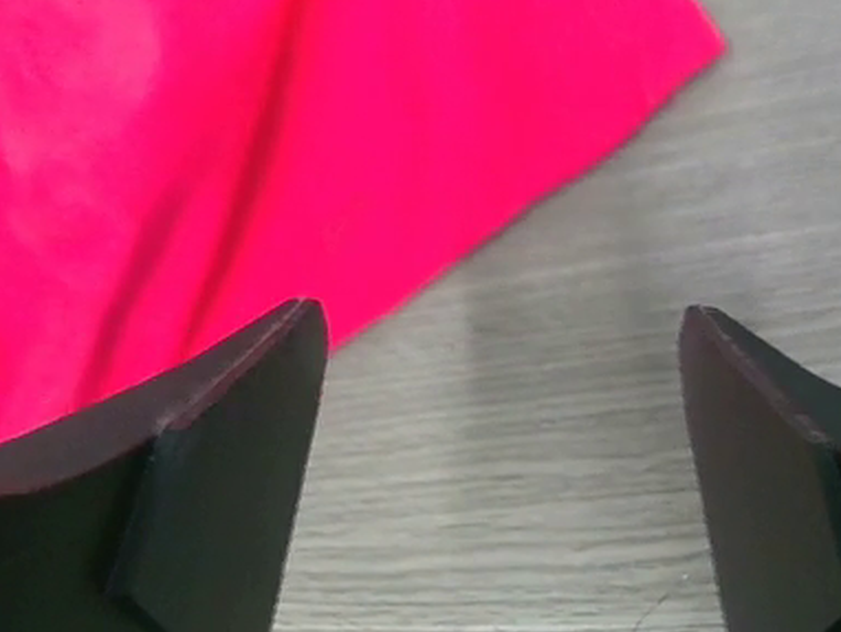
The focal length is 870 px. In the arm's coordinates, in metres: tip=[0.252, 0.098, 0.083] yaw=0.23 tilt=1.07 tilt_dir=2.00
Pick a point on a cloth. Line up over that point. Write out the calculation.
Cloth: pixel (201, 29)
Spot straight below the gripper: (591, 340)
Offset right in the image ≈ -0.111 m
Offset up in the image ≈ 0.089 m
Image right, in the arm's axes = (cos(yaw), sin(yaw)) = (cos(0.23), sin(0.23)) = (0.974, 0.228)
Image up, in the arm's axes = (-sin(yaw), cos(yaw)) = (-0.228, 0.974)
Move = offset right × image right + offset up × image up = -0.111 × (0.974, 0.228) + 0.089 × (-0.228, 0.974) = (-0.128, 0.061) m
Goal = tip + move = (0.252, 0.098) + (-0.128, 0.061) = (0.124, 0.159) m
Distance to move = √((-0.128)² + 0.061²) = 0.142 m
Lined up already (within 0.02 m)? 0.142 ≥ 0.02, so no
